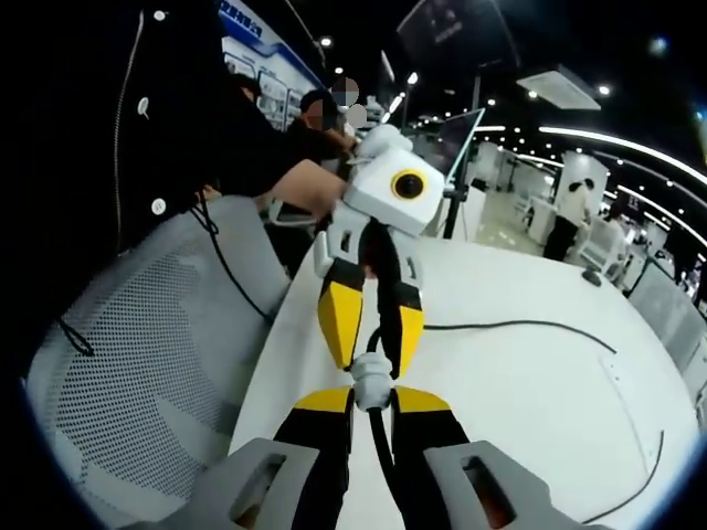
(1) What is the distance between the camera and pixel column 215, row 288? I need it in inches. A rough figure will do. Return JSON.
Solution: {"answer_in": 9}
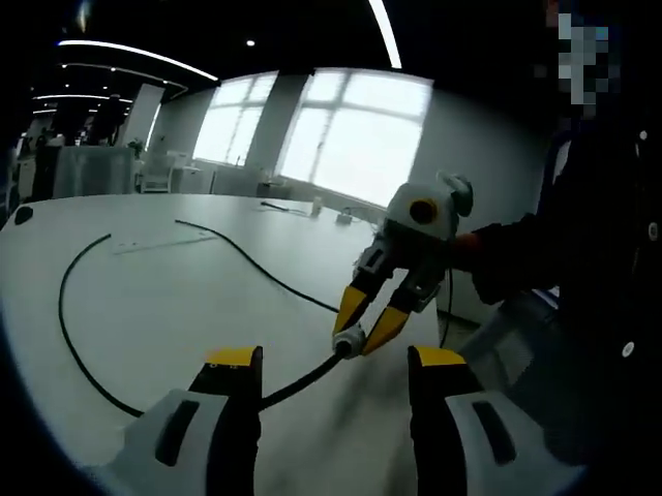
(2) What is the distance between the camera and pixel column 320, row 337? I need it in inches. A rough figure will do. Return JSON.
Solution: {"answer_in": 11}
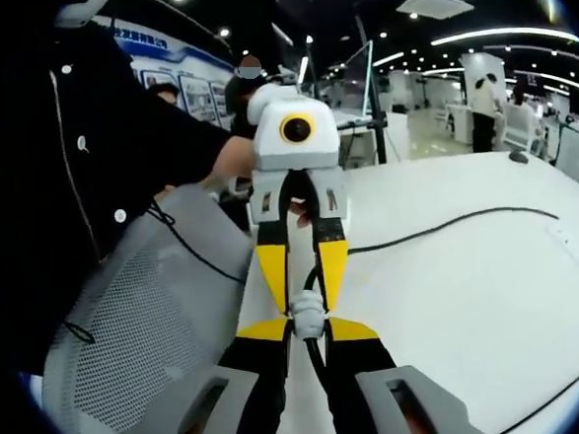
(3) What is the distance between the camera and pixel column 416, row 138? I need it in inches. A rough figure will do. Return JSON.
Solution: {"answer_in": 129}
